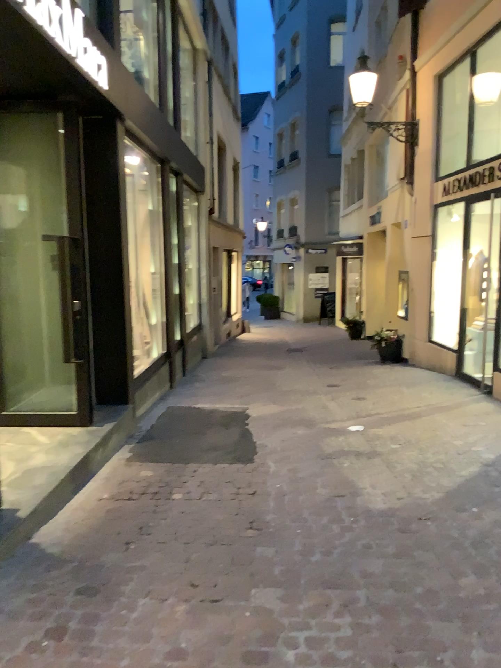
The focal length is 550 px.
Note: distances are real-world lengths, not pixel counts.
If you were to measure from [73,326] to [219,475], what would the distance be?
1.73 metres

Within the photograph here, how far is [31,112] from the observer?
433 cm

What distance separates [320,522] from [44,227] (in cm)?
312

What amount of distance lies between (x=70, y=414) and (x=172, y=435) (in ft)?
2.92

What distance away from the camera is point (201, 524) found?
3.10 metres

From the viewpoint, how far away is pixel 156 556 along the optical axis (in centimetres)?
272

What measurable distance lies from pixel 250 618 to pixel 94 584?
2.39 feet

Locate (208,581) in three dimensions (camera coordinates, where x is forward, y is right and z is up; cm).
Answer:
(248, -18, -115)

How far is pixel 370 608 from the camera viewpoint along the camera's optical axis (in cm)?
231

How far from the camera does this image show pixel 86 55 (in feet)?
12.3

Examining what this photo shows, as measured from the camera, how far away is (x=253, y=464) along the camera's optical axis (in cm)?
419

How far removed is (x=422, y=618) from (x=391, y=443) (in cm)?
253

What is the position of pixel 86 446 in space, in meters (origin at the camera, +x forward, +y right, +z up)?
(4.12, -1.22, -0.89)

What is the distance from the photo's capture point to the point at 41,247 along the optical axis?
4484mm

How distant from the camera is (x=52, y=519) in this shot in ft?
10.1

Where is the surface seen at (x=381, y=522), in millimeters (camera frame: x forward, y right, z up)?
(3178, 759, -1126)

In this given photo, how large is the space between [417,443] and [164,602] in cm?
299

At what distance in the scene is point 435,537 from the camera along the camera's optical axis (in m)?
2.97
